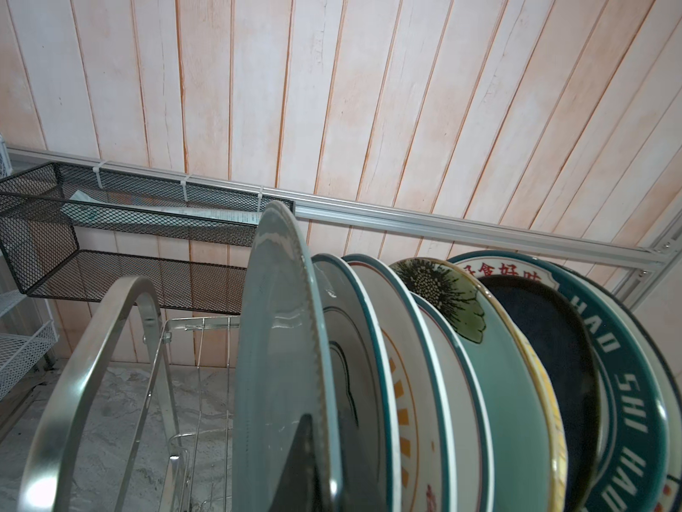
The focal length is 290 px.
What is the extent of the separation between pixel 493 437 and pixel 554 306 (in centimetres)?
10.9

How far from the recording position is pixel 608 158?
53.1 cm

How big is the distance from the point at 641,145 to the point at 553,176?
141 mm

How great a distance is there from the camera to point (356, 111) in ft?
1.460

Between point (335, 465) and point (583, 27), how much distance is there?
61.2 centimetres

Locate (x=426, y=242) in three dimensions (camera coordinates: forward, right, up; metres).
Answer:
(0.570, 0.165, 0.023)

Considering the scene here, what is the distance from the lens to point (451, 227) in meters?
0.509

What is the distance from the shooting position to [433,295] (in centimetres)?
20.8

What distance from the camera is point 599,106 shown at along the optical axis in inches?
19.21

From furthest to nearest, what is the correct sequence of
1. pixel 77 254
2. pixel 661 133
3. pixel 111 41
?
pixel 661 133 > pixel 77 254 > pixel 111 41

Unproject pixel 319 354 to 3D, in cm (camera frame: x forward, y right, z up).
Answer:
(7.5, -0.6, -2.4)

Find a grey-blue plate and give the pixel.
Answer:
(278, 354)

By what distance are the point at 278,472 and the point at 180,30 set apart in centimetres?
47.3

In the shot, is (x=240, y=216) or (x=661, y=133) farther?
(x=661, y=133)

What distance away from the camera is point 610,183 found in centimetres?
55.3

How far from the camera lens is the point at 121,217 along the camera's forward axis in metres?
0.312

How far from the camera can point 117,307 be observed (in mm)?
153

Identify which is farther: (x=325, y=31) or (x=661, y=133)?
(x=661, y=133)
